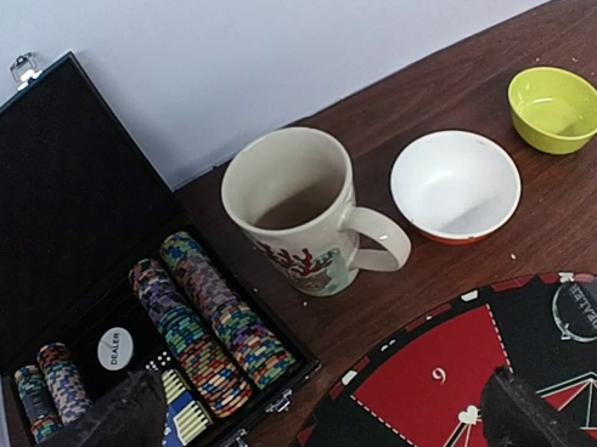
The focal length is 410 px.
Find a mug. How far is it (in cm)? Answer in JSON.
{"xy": [287, 186], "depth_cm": 34.1}
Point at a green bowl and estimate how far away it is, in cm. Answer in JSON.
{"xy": [557, 109], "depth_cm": 42.3}
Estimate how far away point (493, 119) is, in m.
0.451
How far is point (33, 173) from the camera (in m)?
0.318
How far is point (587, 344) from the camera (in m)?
0.285
